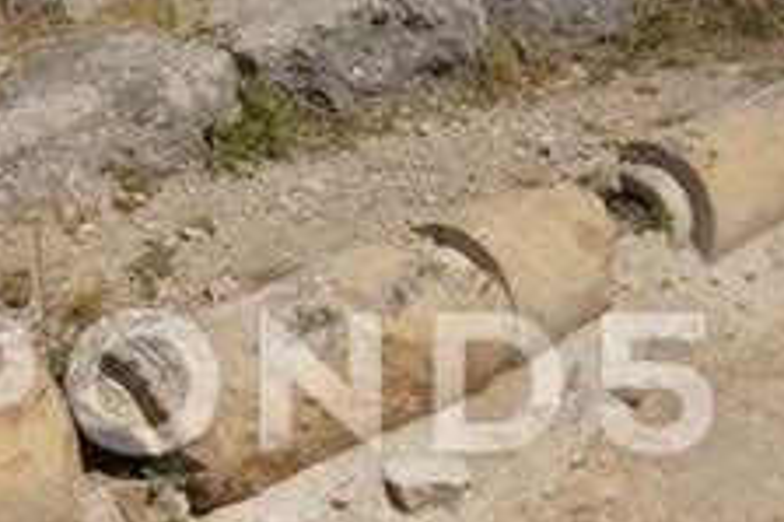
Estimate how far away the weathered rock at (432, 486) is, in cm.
327.0
